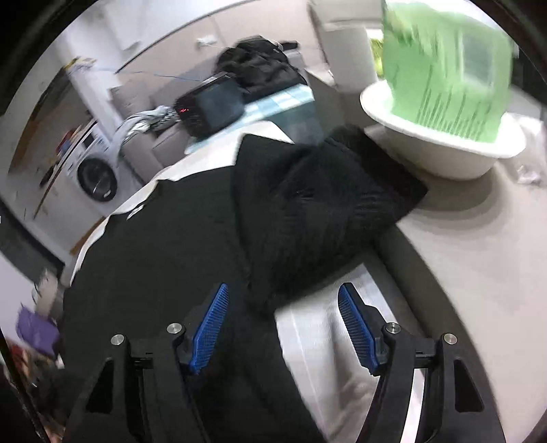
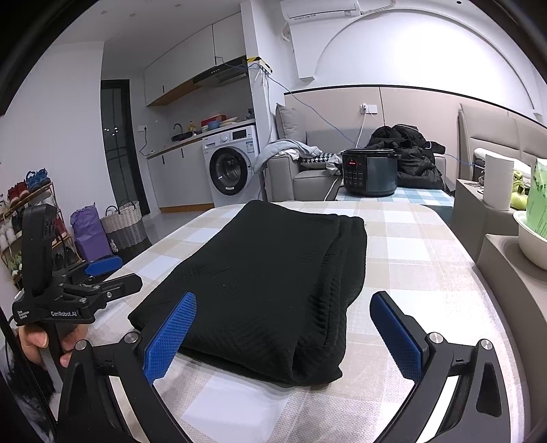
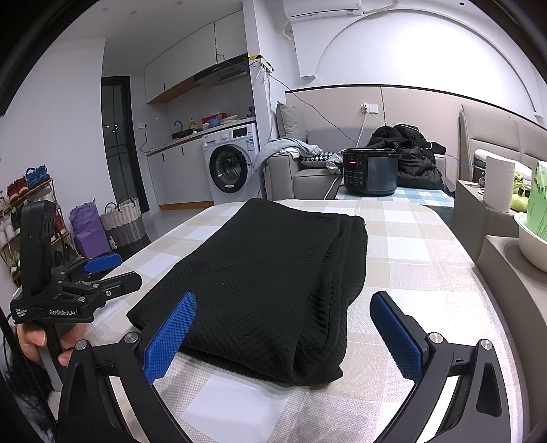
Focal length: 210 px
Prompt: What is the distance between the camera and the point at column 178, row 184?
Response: around 275.0 centimeters

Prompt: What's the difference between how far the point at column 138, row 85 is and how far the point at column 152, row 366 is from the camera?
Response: around 215.5 centimeters

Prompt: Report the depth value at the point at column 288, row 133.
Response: around 199.4 centimeters

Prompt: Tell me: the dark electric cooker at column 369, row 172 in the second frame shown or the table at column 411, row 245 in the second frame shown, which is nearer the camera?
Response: the table

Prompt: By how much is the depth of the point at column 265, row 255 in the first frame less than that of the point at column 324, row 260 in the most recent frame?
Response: 13.0 centimeters

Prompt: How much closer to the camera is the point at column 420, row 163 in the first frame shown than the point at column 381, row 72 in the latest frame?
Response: 160.3 centimeters

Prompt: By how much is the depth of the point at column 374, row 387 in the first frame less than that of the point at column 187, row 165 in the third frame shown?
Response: 243.0 centimeters

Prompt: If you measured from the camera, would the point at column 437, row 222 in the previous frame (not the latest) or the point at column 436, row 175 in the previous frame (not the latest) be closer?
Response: the point at column 437, row 222 in the previous frame (not the latest)

